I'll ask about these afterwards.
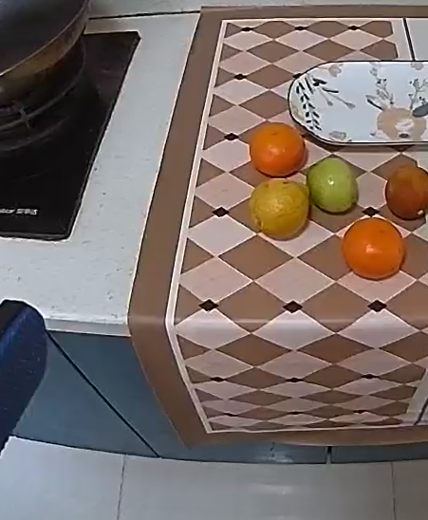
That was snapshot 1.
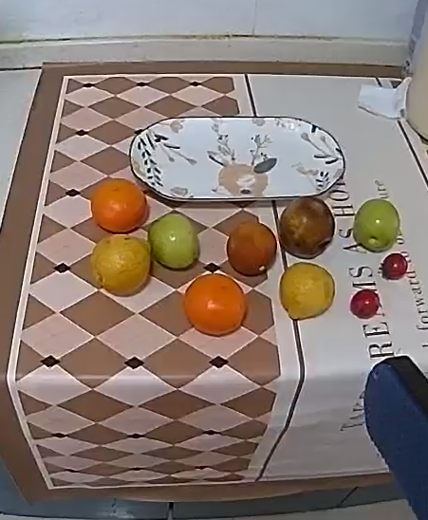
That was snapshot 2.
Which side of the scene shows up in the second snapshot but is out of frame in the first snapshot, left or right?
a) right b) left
a
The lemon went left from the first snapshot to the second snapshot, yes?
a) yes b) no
a
